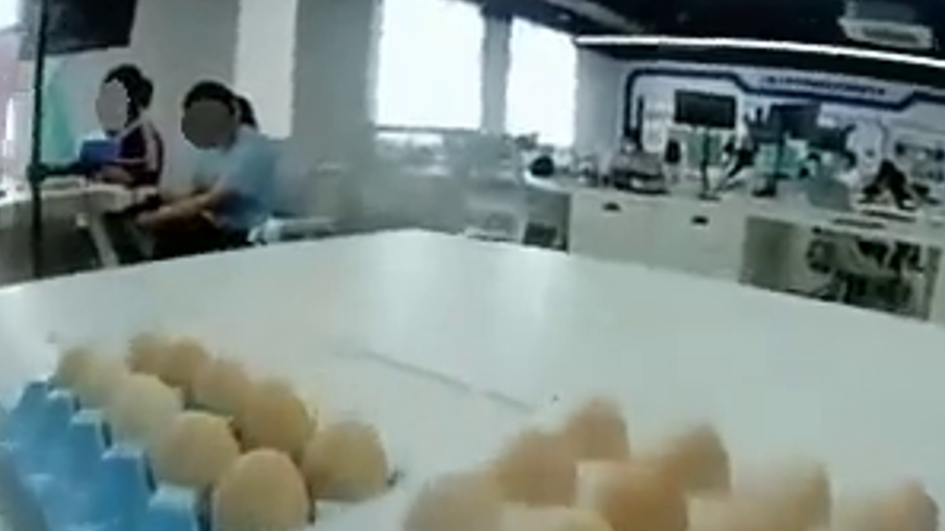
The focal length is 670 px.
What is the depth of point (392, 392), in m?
0.476
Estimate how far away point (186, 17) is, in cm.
459.0
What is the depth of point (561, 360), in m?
0.564
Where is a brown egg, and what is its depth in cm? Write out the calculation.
Pixel: (532, 468)
Edges: (494, 467), (574, 467)
Apparent size = 574 - 494 = 80 px
Real size ≈ 3.4 cm
Depth = focal length · real size / apparent size = 670 · 3.4 / 80 = 28.5 cm
